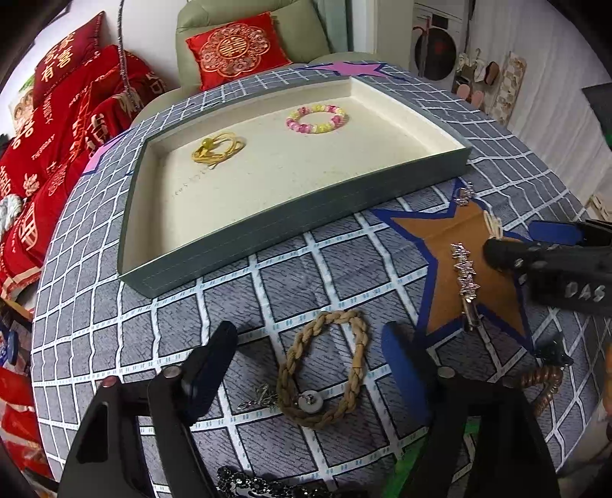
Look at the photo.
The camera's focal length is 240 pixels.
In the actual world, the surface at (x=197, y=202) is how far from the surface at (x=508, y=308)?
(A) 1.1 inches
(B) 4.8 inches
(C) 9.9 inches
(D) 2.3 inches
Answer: C
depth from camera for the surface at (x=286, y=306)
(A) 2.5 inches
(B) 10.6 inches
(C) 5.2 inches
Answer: C
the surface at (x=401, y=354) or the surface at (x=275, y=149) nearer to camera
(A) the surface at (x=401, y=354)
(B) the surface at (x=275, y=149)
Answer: A
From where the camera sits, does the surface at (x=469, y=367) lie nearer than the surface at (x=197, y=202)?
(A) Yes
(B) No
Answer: A
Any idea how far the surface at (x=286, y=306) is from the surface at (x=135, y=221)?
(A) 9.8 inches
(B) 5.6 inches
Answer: B
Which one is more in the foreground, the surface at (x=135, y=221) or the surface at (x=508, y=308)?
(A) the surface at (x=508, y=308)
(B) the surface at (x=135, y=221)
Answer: A
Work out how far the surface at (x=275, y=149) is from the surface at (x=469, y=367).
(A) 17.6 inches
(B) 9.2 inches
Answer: B
